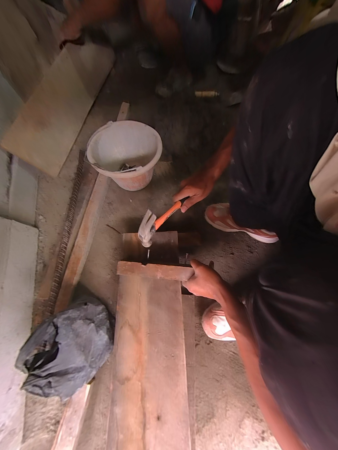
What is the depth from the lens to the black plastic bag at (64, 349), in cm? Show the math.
Edge pixels: (21, 389), (105, 305)
Actual size across the line of sight ≈ 28.4 cm
Apparent size = √((105 - 21)² + (389 - 305)²) = 119 px
Focal length ≈ 140 px
Depth = focal length · actual size / apparent size = 140 · 28.4 / 119 = 33.4 cm
